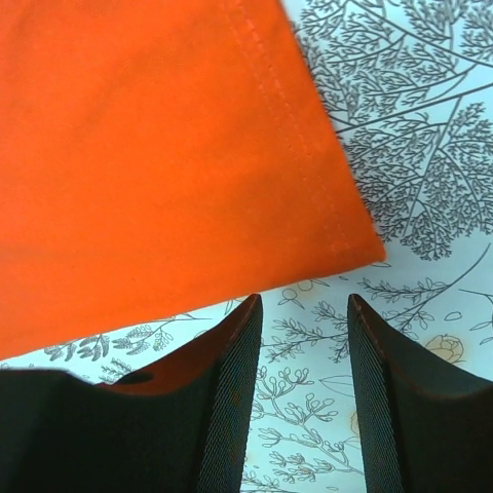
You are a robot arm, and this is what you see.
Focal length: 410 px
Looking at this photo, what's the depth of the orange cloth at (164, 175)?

Around 0.159 meters

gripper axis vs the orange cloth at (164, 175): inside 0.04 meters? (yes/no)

No

